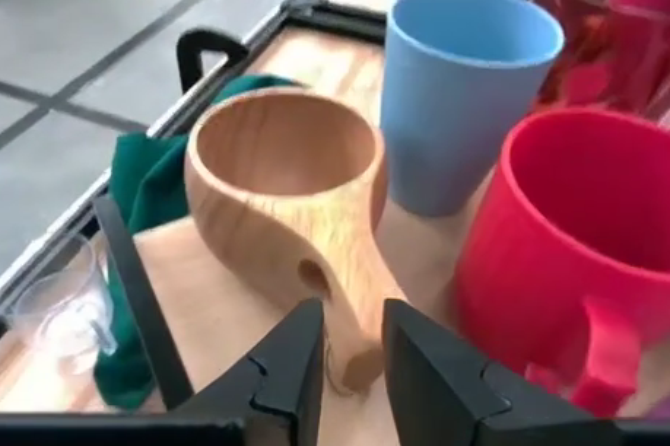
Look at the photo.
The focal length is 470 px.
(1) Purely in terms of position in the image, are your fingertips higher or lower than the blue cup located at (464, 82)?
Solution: Lower
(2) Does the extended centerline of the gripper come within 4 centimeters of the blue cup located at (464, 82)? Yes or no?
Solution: No
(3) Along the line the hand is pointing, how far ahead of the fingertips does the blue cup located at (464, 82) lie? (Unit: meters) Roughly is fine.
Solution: 0.11 meters
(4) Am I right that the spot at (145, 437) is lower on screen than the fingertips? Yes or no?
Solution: Yes
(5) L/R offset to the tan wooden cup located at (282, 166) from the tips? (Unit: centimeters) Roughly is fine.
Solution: Left 3 centimeters
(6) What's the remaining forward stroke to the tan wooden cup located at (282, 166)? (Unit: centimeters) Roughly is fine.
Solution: 16 centimeters
